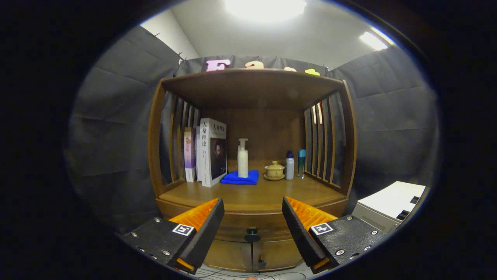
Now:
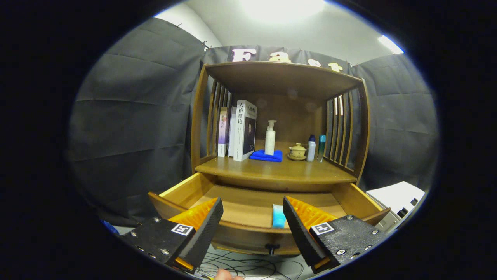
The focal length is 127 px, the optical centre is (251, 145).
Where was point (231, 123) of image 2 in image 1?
[196, 145]
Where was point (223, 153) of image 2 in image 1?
[192, 178]
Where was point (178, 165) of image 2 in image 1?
hidden
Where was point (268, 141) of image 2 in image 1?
[240, 162]
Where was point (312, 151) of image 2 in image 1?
[291, 169]
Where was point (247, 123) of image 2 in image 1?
[214, 145]
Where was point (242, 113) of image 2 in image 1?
[206, 134]
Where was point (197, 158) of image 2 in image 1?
[160, 186]
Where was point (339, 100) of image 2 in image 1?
[318, 108]
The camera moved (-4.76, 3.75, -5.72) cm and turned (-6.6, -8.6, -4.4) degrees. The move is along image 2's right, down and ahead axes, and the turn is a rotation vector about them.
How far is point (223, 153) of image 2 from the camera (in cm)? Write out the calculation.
Match in image 1: (192, 178)
Lens distortion: too large to triangulate
Estimated depth ~ 52.8 cm
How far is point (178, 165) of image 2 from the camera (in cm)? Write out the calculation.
Match in image 1: hidden, so can't triangulate
Estimated depth ~ 87.8 cm
